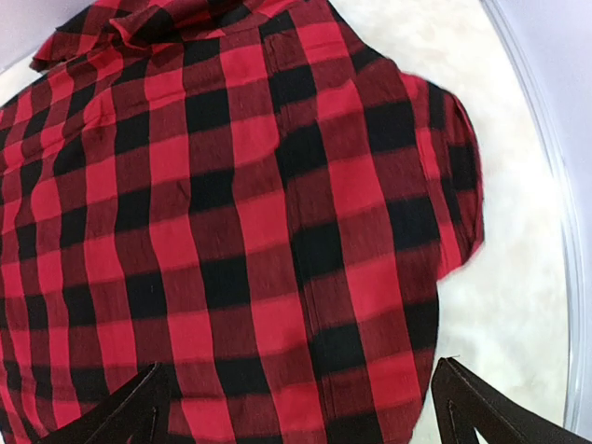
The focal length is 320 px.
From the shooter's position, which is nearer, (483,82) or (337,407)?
(337,407)

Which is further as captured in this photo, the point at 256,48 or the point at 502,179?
the point at 256,48

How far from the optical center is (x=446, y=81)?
0.828 feet

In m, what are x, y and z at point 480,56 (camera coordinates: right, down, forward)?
(0.186, -0.167, 0.253)

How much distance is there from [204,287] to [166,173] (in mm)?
105

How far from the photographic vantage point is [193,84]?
26.8 centimetres

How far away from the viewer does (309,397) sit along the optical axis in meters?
0.22

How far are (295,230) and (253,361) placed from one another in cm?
10.6

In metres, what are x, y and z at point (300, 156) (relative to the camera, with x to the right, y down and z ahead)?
(0.004, -0.050, 0.238)

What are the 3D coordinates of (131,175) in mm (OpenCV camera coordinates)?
(-151, -42, 264)

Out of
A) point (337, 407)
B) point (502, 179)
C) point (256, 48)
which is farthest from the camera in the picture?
point (256, 48)

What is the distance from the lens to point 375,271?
0.734 ft

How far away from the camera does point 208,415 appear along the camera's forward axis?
0.23 m

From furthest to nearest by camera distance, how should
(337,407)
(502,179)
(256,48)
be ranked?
(256,48)
(502,179)
(337,407)

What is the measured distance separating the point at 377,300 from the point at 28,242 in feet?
1.19

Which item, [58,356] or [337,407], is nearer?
[337,407]

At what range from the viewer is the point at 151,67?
274 millimetres

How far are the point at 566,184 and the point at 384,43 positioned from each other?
0.23 meters

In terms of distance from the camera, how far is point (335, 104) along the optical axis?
23.8 centimetres

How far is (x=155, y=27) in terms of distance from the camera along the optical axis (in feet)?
0.76

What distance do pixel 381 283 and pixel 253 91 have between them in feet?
0.63

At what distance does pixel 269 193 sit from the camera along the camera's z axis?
24.2 centimetres

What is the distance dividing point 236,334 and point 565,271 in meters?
0.30
